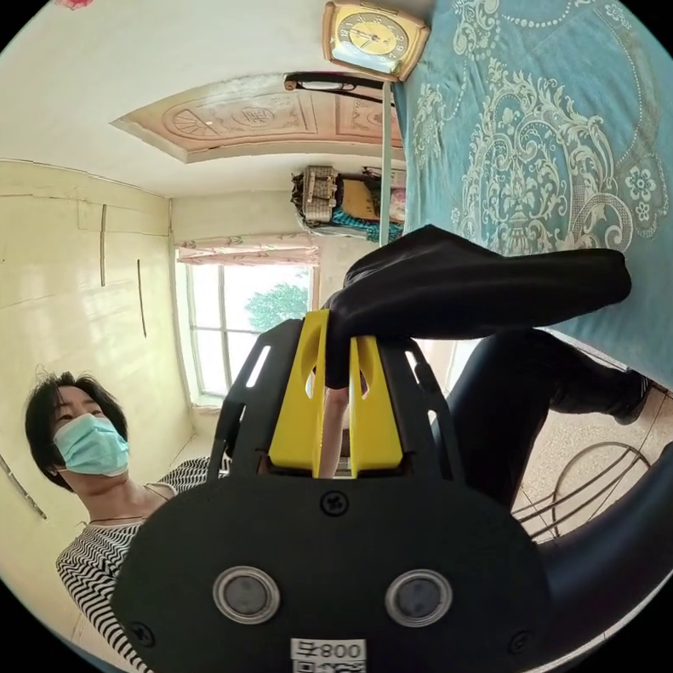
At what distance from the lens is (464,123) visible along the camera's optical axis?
1.451 feet

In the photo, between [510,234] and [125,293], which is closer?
[510,234]

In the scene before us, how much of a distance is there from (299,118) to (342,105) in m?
0.443

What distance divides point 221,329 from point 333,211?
2967mm

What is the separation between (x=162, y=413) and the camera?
11.527 feet

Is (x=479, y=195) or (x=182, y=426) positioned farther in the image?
(x=182, y=426)

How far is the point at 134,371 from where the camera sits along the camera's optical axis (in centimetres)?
286.5

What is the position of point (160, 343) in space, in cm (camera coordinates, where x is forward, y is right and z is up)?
(346.7, -305.3, -16.6)

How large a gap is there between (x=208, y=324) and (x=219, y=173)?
271.8 cm

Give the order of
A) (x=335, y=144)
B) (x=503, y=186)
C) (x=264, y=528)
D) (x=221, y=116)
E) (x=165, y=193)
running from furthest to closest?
(x=165, y=193) > (x=335, y=144) > (x=221, y=116) > (x=503, y=186) > (x=264, y=528)

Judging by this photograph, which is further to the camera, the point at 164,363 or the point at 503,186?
the point at 164,363

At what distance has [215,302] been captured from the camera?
399.5cm

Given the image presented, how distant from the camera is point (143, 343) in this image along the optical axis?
3050 millimetres

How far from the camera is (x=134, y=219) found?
98.01 inches

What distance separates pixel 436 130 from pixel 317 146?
6.252 feet

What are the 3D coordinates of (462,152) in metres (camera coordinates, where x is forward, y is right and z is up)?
(0.489, 0.360, 0.505)

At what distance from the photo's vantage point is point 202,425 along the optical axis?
4.433 m

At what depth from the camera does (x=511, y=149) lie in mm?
308

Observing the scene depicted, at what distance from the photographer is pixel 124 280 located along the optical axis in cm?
253.5

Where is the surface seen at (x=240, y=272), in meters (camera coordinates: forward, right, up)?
(3.765, -1.642, 1.073)

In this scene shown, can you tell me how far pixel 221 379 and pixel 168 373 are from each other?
110.1 centimetres

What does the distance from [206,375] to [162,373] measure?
3.538ft

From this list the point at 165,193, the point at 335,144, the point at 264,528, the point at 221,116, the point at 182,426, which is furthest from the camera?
the point at 182,426
